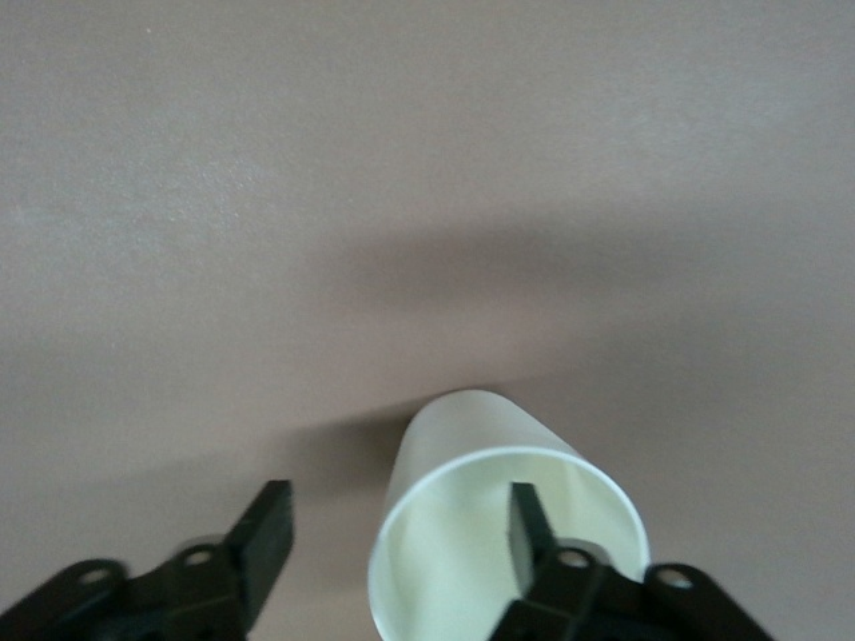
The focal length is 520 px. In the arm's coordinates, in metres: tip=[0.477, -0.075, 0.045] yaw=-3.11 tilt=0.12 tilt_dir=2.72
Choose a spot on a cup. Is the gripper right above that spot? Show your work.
Cup: pixel (441, 568)
Spot straight below the gripper: (399, 521)
Gap right in the picture ~ 0.015 m
Gap up in the picture ~ -0.029 m
Picture right, in the arm's axes = (cos(yaw), sin(yaw)) = (cos(-3.11), sin(-3.11)) = (-1.000, -0.032)
Picture up, in the arm's axes = (-sin(yaw), cos(yaw)) = (0.032, -1.000)
Move = gap right * picture right + gap up * picture up = 0.015 * (-1.000, -0.032) + (-0.029) * (0.032, -1.000) = (-0.016, 0.029) m
Goal = tip + move = (0.477, -0.075) + (-0.016, 0.029) = (0.461, -0.046) m
Length of the move = sqrt((-0.016)**2 + 0.029**2) = 0.033 m
Lined up (within 0.02 m)? 0.033 >= 0.02, so no
